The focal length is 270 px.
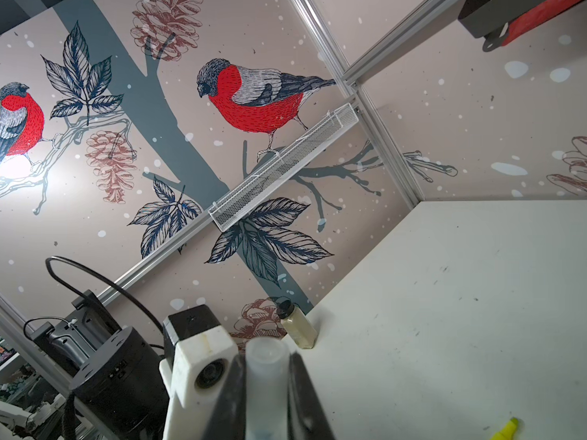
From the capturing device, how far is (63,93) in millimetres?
561

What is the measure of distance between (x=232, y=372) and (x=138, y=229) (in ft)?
2.197

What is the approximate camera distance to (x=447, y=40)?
22.32 inches

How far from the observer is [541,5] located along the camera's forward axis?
32.0cm

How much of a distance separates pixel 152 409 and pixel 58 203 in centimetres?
59.7

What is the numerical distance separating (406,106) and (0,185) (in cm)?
99.2

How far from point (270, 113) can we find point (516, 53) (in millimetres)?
514

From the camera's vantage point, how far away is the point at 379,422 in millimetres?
413

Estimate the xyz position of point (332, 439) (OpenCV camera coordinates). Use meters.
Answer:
(0.009, 0.047, 0.063)

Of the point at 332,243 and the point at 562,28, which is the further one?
the point at 332,243

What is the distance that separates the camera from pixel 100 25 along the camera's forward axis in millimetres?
582

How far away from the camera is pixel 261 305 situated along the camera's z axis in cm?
75.6

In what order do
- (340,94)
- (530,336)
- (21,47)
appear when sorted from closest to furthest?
1. (530,336)
2. (21,47)
3. (340,94)

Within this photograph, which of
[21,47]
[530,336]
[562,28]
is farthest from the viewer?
[21,47]

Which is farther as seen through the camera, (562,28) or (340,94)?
(340,94)

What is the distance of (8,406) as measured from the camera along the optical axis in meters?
0.869

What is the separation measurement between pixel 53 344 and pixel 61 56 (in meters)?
0.598

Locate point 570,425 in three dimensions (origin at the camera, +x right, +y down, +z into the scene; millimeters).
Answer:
(283, 198, 309)

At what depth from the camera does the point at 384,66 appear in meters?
0.704

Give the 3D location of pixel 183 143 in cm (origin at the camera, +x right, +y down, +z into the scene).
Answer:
(-29.0, -18.6, 66.3)

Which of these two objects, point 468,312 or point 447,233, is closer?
point 468,312

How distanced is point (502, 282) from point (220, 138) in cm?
65.8

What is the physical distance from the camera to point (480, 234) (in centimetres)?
59.4
